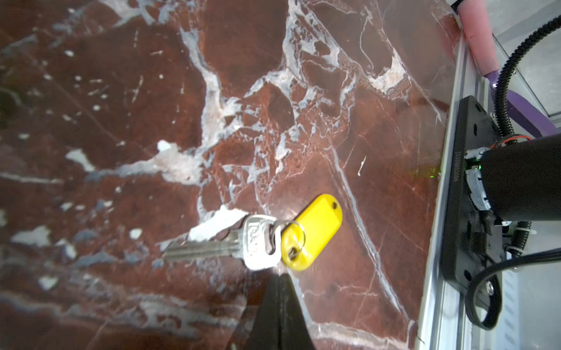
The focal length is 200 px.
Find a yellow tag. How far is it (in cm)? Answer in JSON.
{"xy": [320, 219], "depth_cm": 11.6}
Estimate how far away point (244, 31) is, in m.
0.124
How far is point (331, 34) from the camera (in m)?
0.159
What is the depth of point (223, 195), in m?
0.098
